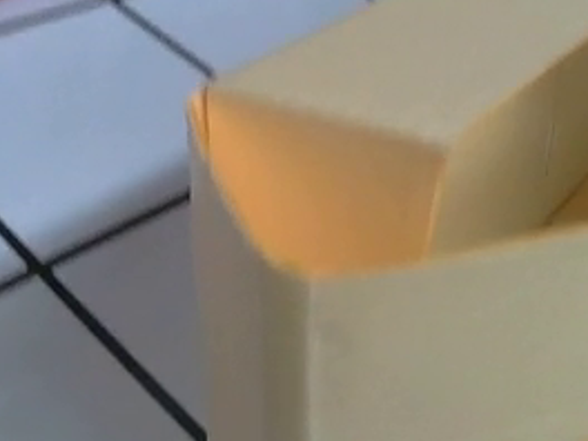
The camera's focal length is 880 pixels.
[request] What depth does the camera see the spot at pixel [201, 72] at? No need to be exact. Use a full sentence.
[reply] Measured from the camera, the spot at pixel [201, 72] is 300 mm away.
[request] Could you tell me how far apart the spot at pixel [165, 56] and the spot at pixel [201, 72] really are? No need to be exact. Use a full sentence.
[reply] In the real scene, the spot at pixel [165, 56] and the spot at pixel [201, 72] are separated by 14 mm, point to point.
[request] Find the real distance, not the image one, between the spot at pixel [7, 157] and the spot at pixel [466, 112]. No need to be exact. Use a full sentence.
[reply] distance from the spot at pixel [7, 157] to the spot at pixel [466, 112] is roughly 170 mm
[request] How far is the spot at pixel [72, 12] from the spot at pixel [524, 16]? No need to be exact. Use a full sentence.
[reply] In the real scene, the spot at pixel [72, 12] and the spot at pixel [524, 16] are separated by 210 mm, point to point.
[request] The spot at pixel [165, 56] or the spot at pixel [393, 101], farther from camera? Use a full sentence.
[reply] Between the spot at pixel [165, 56] and the spot at pixel [393, 101], the more distant from the lens is the spot at pixel [165, 56].
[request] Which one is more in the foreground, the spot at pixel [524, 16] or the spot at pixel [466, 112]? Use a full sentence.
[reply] When the spot at pixel [524, 16] and the spot at pixel [466, 112] are compared by distance to the camera, the closer is the spot at pixel [466, 112].
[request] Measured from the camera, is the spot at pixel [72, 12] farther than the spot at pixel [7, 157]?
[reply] Yes
